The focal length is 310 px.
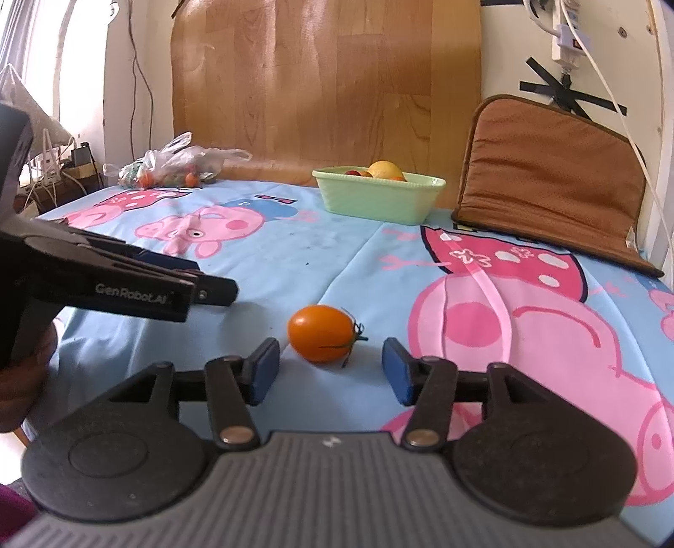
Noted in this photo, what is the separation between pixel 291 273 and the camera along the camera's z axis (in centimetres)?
24.8

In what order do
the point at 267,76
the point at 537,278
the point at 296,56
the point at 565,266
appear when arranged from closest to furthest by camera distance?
1. the point at 537,278
2. the point at 565,266
3. the point at 296,56
4. the point at 267,76

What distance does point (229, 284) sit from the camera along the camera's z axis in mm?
189

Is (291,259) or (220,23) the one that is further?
(220,23)

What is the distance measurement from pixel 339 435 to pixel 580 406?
152mm

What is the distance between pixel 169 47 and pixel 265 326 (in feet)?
2.941

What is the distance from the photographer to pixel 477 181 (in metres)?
0.500

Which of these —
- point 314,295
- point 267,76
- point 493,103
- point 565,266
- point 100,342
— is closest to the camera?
point 100,342

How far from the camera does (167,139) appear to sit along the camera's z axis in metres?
0.770

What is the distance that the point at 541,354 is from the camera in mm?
157

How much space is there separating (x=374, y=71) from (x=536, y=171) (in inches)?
13.48

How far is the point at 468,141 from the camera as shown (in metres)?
0.490

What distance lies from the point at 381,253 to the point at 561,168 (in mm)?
416

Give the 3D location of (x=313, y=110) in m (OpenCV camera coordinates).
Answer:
(-0.033, -0.325, 0.581)

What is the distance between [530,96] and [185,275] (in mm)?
593

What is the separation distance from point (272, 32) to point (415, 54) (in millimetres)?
319

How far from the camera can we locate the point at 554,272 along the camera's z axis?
0.869 ft

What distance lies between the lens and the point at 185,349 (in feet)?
0.533

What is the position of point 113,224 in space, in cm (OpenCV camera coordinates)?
(-30.1, -6.5, 36.0)

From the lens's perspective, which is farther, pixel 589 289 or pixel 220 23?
pixel 220 23

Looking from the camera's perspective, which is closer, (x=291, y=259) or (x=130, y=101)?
(x=291, y=259)

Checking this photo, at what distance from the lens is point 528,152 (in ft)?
1.437

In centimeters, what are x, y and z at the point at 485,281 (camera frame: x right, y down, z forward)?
(12.8, 0.9, 23.6)
